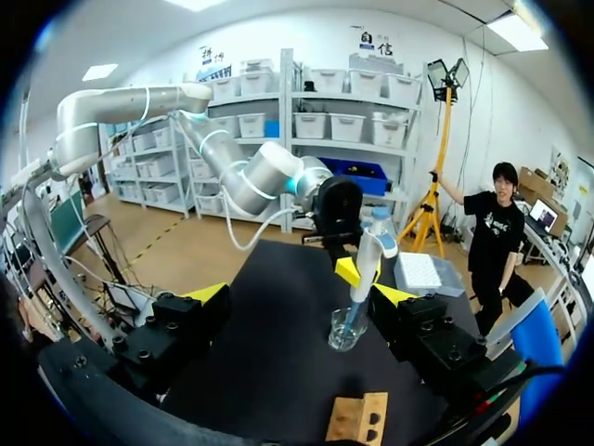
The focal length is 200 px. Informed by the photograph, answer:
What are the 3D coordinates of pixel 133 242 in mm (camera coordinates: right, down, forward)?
(-2066, 306, 1741)

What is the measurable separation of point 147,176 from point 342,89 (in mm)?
2791

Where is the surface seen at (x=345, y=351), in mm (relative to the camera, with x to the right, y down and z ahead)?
(91, 272, 322)

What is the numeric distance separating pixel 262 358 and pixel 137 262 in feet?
6.540

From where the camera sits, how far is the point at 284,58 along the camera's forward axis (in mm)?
1241

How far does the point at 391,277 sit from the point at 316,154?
1.860m

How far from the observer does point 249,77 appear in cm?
143.2

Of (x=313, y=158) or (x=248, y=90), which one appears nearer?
(x=313, y=158)

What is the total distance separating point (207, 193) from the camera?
219.9 centimetres

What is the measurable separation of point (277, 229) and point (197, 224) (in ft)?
3.289

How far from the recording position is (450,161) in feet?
5.543

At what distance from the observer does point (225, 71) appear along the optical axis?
179.4cm

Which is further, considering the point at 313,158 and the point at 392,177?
the point at 392,177

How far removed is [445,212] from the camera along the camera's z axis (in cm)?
197.0

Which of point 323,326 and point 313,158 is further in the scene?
point 313,158

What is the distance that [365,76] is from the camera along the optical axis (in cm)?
123.1

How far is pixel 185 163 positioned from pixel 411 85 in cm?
268.0

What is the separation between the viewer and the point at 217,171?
44.1 cm

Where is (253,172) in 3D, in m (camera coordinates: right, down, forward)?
(-0.098, -0.093, 0.392)

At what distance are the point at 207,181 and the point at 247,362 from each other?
207.2 cm

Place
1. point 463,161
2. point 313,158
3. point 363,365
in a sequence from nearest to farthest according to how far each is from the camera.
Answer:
point 363,365 < point 313,158 < point 463,161

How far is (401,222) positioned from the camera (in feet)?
5.788

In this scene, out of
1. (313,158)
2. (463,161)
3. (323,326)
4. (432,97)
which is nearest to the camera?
(323,326)
